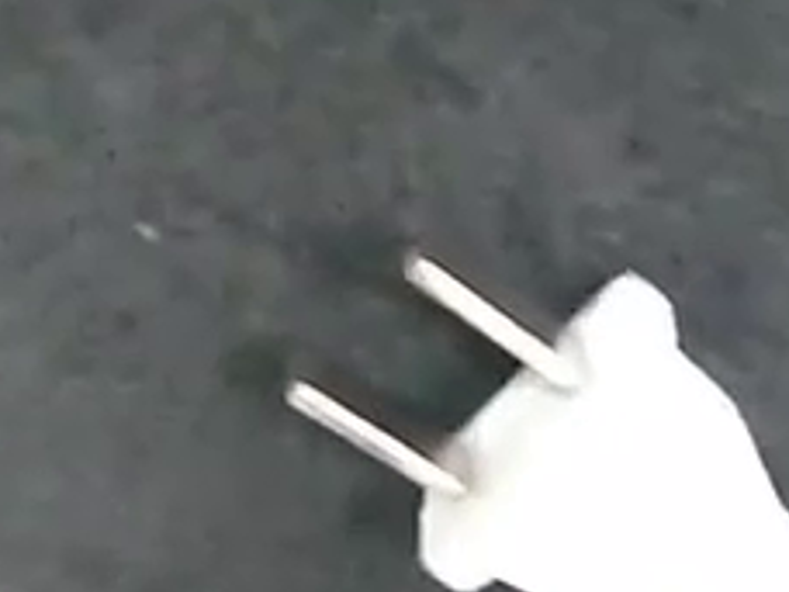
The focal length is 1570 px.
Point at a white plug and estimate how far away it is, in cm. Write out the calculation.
Pixel: (607, 493)
Endpoints: (514, 587), (732, 406)
Apparent span = √((732 − 514)² + (587 − 406)²) = 283 px
True span ≈ 2.1 cm
Distance = focal length × true span ÷ apparent span = 1570 × 2.1 ÷ 283 = 11.7 cm
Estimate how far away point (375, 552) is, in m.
0.120
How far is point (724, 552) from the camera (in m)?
0.120
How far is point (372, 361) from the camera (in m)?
0.112
